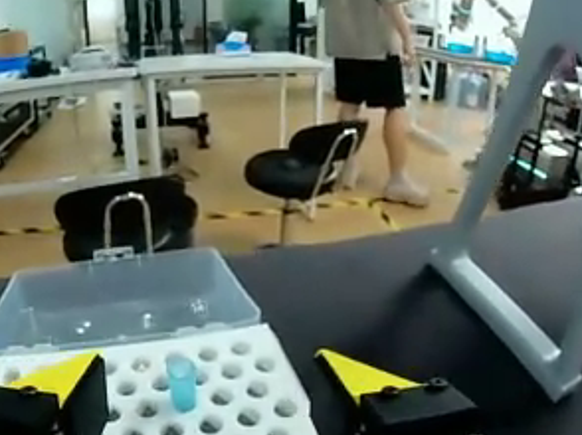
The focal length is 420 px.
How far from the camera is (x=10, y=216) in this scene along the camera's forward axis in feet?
5.98

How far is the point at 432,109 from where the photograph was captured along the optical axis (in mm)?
4429

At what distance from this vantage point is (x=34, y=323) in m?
0.22

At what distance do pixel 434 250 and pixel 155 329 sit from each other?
227mm

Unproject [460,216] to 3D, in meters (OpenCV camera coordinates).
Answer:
(0.131, 0.000, 0.306)

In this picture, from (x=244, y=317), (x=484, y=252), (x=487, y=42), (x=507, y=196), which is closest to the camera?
(x=244, y=317)

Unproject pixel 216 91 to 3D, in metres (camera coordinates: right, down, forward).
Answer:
(-0.836, -1.469, 4.708)

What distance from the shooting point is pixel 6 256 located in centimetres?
152.3

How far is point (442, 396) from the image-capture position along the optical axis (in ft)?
0.28

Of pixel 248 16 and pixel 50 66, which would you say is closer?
pixel 50 66

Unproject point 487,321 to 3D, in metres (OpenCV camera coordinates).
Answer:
(0.146, 0.075, 0.277)

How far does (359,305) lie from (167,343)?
166mm

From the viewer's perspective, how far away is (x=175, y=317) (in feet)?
0.82

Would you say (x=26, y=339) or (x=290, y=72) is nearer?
(x=26, y=339)

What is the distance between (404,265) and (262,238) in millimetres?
1538

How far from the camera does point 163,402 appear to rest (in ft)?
0.43

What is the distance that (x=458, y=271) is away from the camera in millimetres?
313

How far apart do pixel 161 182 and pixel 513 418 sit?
865mm

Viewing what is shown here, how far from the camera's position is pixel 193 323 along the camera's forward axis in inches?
9.65

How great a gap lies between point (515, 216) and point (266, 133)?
9.780ft

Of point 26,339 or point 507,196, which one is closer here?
point 26,339

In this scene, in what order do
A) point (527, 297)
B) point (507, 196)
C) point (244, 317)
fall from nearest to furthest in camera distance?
point (244, 317)
point (527, 297)
point (507, 196)

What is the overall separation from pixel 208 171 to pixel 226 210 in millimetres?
544
